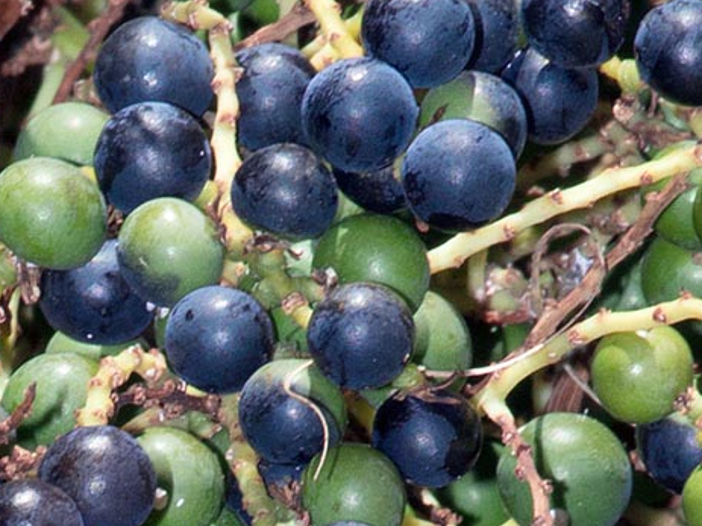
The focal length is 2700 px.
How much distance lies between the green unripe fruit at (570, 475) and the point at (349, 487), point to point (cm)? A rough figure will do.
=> 2 cm
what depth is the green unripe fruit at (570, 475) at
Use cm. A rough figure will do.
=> 23 cm
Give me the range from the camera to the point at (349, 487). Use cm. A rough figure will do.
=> 22 cm
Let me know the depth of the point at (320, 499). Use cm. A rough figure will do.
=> 22 cm
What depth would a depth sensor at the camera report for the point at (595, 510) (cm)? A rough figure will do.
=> 23 cm
